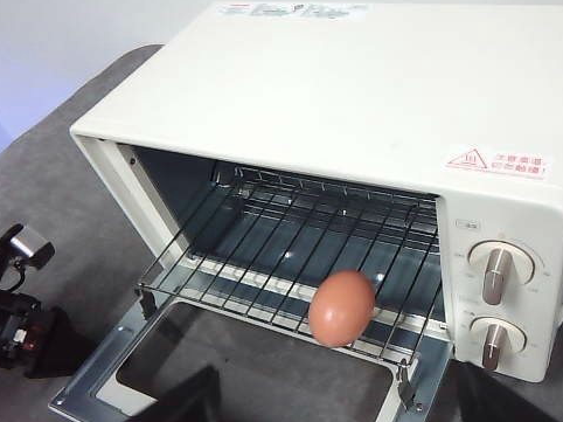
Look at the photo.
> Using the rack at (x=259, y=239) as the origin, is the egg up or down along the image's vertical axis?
down
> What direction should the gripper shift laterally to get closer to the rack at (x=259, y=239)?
left
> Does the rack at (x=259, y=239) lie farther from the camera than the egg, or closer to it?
farther
